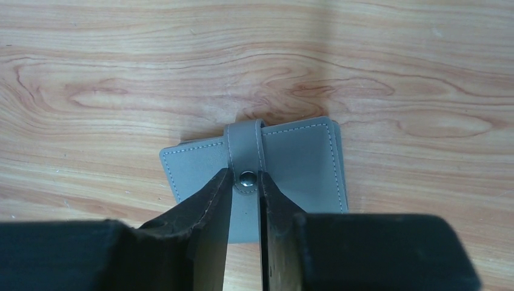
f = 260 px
I need to move sideways to line up with the round dark press stud at (248, 177), and the move is 3 mm right.
